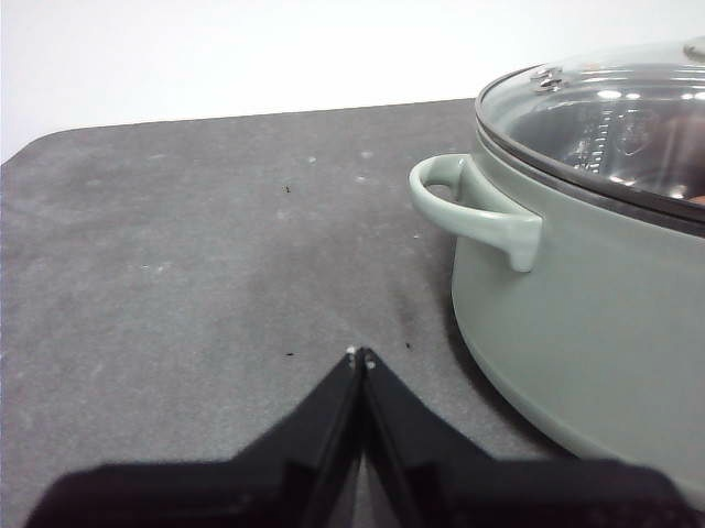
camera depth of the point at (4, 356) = 313mm.
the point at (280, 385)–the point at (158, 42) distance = 578mm.
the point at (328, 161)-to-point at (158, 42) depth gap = 98mm.
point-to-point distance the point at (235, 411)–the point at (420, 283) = 160mm.
